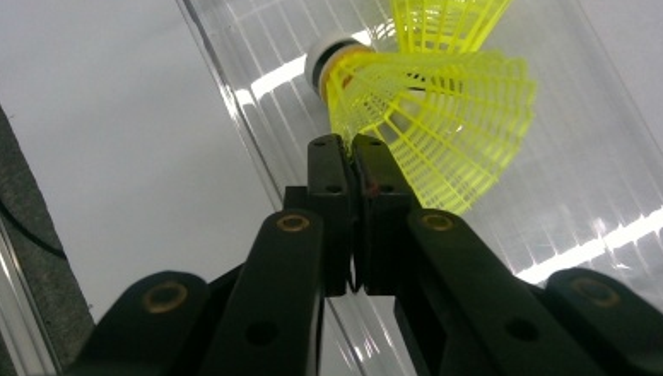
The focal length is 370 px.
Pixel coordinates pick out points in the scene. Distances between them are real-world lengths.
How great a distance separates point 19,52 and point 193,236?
125 millimetres

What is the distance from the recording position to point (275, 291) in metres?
0.060

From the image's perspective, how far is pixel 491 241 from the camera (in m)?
0.167

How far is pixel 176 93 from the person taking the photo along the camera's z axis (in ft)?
0.567

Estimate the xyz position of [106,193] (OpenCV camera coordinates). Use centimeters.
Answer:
(-10.5, 0.3, 17.1)

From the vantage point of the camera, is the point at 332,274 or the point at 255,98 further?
the point at 255,98

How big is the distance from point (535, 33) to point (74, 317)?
3.501 ft

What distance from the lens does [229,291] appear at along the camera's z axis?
0.070 meters

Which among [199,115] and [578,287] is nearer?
[578,287]

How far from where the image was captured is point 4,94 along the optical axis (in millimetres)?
175

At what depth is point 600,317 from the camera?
5.6cm

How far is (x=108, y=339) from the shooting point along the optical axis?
5.2cm

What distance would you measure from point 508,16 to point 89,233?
21.9 centimetres

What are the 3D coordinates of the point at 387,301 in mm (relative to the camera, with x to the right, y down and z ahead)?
(25, 51, 166)

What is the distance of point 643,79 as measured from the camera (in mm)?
170

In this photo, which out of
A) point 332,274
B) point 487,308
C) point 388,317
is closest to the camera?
point 487,308

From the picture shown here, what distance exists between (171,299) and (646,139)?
0.670 feet

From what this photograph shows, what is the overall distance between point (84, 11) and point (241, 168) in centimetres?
11.0

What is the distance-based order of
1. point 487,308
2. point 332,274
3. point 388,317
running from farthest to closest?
point 388,317
point 332,274
point 487,308

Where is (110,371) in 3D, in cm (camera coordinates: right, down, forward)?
(-2.8, 2.4, 4.7)

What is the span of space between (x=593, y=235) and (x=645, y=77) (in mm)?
76

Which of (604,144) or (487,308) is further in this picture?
(604,144)

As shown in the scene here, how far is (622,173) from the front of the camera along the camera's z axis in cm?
16.8
